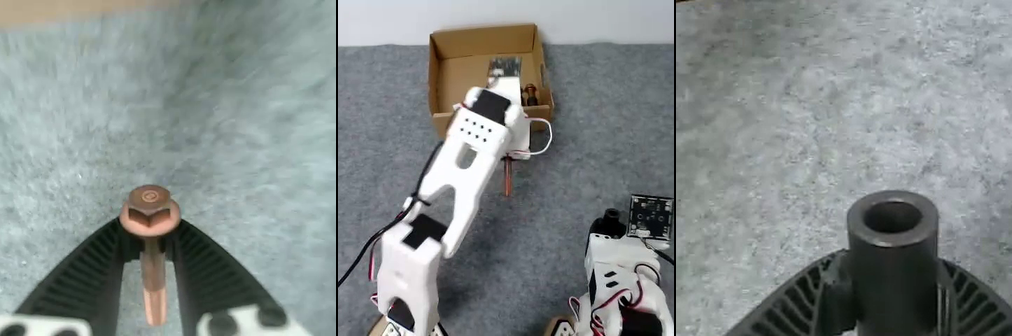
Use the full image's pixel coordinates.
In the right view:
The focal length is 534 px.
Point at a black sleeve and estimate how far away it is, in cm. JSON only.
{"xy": [892, 262], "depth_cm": 11.1}
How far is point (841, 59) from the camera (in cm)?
28.5
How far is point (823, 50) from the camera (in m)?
0.288
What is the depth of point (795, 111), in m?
0.271
